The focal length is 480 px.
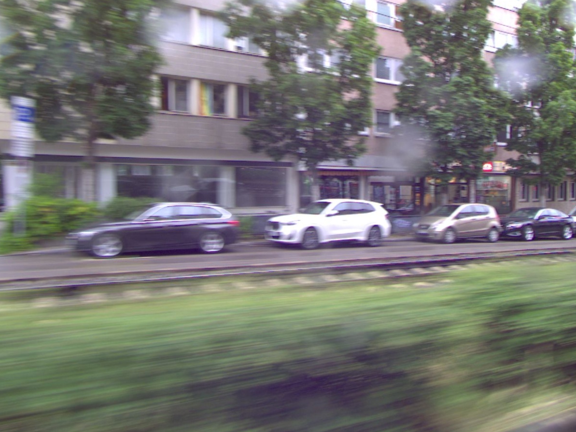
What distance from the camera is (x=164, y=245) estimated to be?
1325cm

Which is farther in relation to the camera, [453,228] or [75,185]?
[75,185]

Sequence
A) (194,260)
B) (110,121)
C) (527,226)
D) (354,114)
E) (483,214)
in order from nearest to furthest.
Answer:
(194,260) < (110,121) < (354,114) < (483,214) < (527,226)

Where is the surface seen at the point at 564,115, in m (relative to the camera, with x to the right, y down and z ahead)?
(13.67, -4.78, 22.73)

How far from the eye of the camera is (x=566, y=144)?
80.3 feet

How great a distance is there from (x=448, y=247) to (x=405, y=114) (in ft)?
26.9

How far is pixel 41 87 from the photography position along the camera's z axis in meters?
13.8

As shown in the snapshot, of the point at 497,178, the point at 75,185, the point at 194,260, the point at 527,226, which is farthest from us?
the point at 497,178

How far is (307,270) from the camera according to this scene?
10.1 meters

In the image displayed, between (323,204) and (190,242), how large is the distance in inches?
184

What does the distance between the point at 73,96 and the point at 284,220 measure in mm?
7337

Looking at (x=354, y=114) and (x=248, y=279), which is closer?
(x=248, y=279)

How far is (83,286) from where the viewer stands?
798cm

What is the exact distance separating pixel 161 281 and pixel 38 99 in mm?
9154

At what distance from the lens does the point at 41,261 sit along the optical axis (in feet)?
38.0

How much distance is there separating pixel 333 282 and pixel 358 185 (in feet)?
56.9

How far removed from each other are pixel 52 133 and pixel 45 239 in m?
3.03

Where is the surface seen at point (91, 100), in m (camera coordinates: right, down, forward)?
(-6.04, -3.43, 14.82)

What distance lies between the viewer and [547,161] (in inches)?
969

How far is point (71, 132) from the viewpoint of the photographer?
14642 mm

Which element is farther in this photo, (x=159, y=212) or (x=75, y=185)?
(x=75, y=185)

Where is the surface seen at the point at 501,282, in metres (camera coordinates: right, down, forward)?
(1.57, 0.47, 3.42)

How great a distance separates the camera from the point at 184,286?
8621mm
